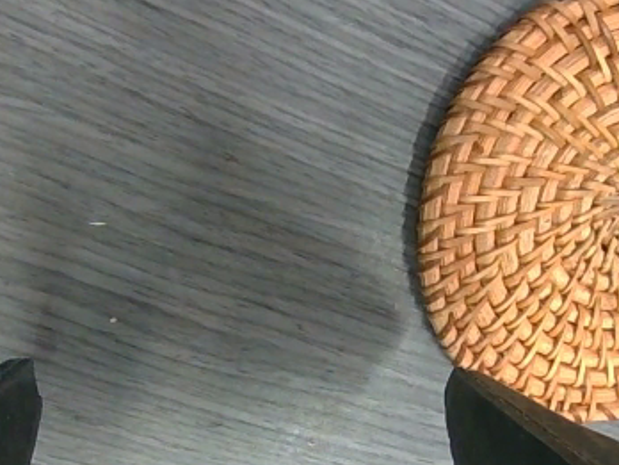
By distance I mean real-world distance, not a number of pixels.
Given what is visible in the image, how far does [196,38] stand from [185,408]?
3.24 inches

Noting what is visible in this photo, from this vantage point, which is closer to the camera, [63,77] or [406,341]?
[63,77]

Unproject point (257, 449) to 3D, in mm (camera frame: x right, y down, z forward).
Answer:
(-13, 53, 166)

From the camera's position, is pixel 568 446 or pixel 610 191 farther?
pixel 610 191

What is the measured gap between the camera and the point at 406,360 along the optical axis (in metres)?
0.171

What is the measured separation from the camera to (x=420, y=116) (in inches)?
6.28

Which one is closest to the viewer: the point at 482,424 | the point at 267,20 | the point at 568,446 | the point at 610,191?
the point at 568,446

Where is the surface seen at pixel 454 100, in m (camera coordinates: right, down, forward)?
(0.031, -0.028, 0.157)

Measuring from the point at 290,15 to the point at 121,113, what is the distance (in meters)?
0.040

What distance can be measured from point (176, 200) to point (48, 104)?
3.2 centimetres

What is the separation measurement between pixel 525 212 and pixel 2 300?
118 millimetres

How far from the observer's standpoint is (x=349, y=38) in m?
0.152

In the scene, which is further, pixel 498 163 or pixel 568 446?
pixel 498 163

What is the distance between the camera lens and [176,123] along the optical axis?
0.147 m

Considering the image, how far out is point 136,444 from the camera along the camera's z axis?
0.158m

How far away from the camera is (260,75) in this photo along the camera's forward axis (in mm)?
149

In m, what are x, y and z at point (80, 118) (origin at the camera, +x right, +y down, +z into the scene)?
(-0.047, -0.023, 0.141)

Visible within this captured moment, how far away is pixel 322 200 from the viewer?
0.518 feet

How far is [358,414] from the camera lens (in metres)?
0.171

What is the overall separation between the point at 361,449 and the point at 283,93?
0.292 feet

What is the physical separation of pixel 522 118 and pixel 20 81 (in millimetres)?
106

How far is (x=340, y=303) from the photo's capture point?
0.538 ft

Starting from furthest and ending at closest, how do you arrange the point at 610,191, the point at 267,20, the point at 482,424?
the point at 610,191 → the point at 267,20 → the point at 482,424
